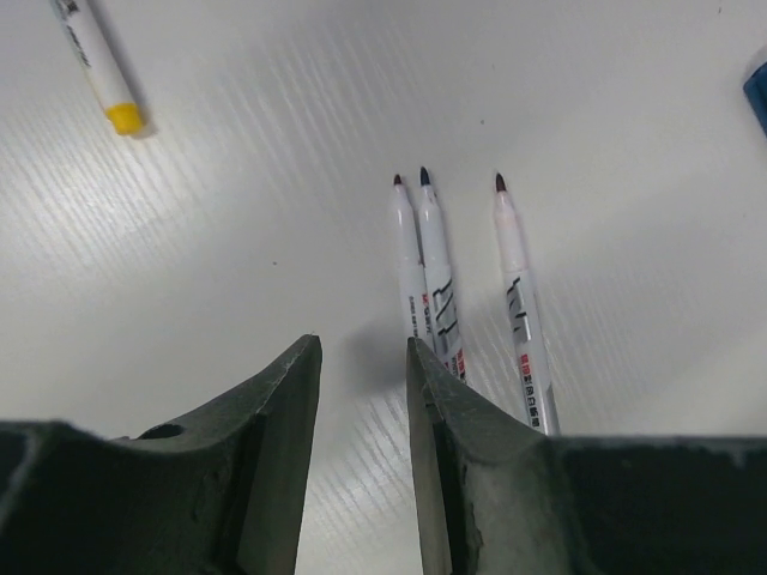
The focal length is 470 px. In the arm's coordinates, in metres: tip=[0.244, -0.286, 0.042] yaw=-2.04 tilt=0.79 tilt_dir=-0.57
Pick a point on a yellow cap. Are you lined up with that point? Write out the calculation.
Yellow cap: pixel (124, 116)
Spot straight below the gripper: (379, 333)
Offset right in the image ≈ -0.087 m
Offset up in the image ≈ 0.077 m
Image right, in the arm's axes = (cos(yaw), sin(yaw)) = (cos(-2.04), sin(-2.04)) = (-0.452, -0.892)
Image up, in the arm's axes = (-sin(yaw), cos(yaw)) = (0.892, -0.452)
Move = offset right * image right + offset up * image up = -0.087 * (-0.452, -0.892) + 0.077 * (0.892, -0.452) = (0.108, 0.043) m
New position = tip + move = (0.244, -0.286) + (0.108, 0.043) = (0.352, -0.243) m
Length of the move = sqrt(0.108^2 + 0.043^2) = 0.116 m
Lined up (within 0.02 m)? 0.116 >= 0.02, so no
